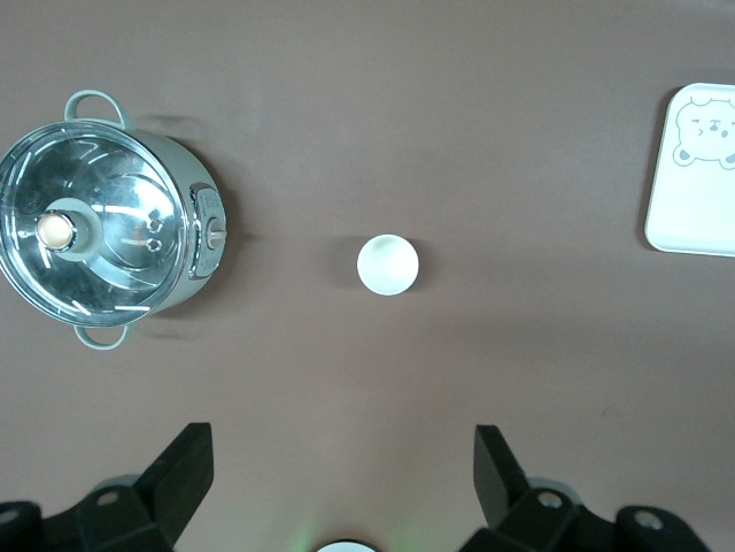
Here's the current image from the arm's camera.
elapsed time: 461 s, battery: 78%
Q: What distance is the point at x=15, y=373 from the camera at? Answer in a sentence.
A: Looking through the camera, the point at x=15, y=373 is about 70.5 cm away.
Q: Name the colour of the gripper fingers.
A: The gripper fingers are black.
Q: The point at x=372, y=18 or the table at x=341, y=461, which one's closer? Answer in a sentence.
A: Between the table at x=341, y=461 and the point at x=372, y=18, the one more in the foreground is the point at x=372, y=18.
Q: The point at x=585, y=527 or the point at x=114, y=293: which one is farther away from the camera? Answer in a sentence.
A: Between the point at x=585, y=527 and the point at x=114, y=293, the greater distance from the camera belongs to the point at x=114, y=293.
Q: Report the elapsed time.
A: 461 s
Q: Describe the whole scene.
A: A plain greyish-brown surface is seen from above, with a lidded pot on the left, a small round white object near the middle and a pale rounded board with a bear drawing on the right. Two black gripper parts reach in from the bottom corners, and part of another pale round object shows at the bottom edge between them.
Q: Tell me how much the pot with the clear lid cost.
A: Can't tell from the photo.
